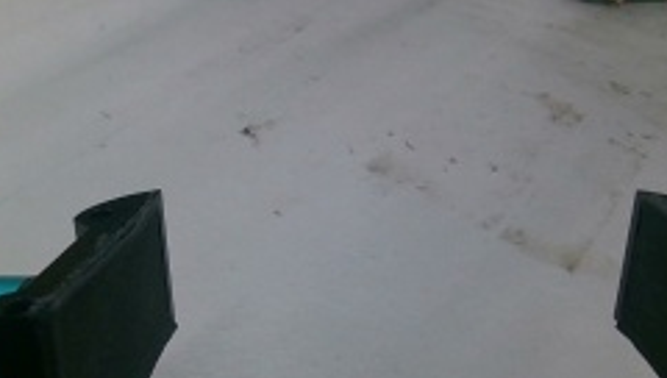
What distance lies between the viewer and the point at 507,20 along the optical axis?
0.279 m

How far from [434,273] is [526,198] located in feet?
0.148

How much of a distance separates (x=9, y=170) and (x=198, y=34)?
0.342 feet

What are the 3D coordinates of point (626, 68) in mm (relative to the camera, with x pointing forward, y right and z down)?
(249, 121, -50)

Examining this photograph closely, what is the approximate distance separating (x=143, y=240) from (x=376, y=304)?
0.283 ft

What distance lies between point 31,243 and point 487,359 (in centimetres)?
13.8

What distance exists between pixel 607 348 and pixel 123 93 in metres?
0.196

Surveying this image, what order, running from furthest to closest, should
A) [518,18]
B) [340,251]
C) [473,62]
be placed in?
[518,18]
[473,62]
[340,251]

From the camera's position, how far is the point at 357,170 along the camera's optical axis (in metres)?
0.206

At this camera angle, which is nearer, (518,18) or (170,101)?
(170,101)

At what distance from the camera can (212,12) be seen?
11.45 inches

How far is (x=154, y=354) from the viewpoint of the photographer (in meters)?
0.098

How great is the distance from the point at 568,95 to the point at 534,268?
3.60 inches

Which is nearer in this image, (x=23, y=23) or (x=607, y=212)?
(x=607, y=212)

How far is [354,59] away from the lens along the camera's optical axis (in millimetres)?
257

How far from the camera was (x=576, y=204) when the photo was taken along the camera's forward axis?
0.628 feet

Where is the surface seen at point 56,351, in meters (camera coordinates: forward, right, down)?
(0.069, -0.032, 0.019)

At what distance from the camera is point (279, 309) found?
0.539 feet

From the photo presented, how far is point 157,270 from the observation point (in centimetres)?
9.9

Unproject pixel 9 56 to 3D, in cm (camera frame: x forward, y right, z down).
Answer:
(26.5, -14.0, -5.7)

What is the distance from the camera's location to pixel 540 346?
154 mm

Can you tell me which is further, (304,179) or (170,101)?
(170,101)

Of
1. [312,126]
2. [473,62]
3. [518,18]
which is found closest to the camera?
[312,126]
